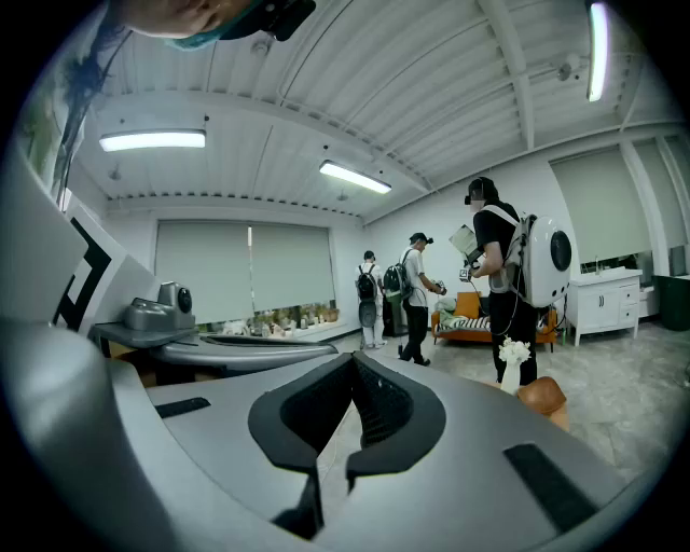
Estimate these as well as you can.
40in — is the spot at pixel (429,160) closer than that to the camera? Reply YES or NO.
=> NO
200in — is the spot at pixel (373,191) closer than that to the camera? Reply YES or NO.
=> YES
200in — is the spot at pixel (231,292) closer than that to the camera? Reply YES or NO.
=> YES
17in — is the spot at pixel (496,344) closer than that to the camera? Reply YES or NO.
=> NO
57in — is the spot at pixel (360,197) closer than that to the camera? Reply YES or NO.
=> NO
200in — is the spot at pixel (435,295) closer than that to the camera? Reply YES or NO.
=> YES
